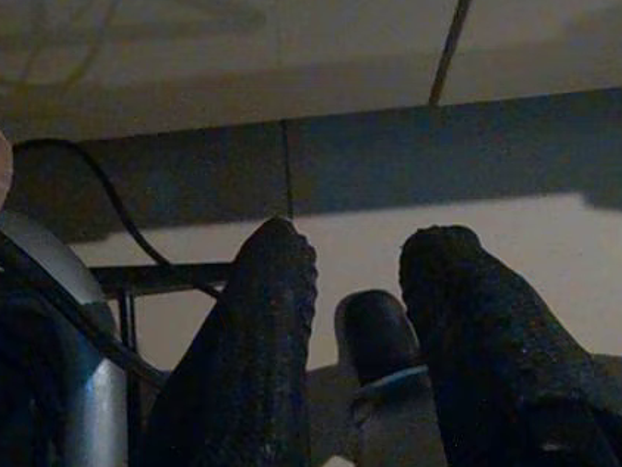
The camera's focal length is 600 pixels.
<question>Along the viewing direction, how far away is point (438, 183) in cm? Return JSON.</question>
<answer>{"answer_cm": 61.5}</answer>
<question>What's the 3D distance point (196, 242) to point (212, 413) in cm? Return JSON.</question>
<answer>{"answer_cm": 59.5}</answer>
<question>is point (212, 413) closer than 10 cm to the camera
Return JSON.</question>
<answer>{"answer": true}</answer>
